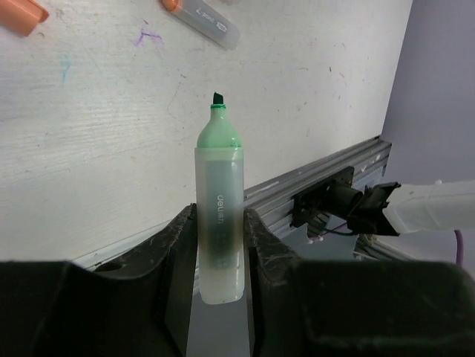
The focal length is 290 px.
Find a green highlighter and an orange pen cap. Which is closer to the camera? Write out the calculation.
Green highlighter: pixel (218, 152), depth ≈ 12.9 cm
Orange pen cap: pixel (20, 15), depth ≈ 17.5 cm
Comparison: 12.9 < 17.5
Closer: green highlighter
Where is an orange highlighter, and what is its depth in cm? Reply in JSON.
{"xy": [194, 13], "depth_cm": 25.6}
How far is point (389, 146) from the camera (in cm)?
74.2
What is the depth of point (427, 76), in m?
0.631
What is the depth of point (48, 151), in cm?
22.7
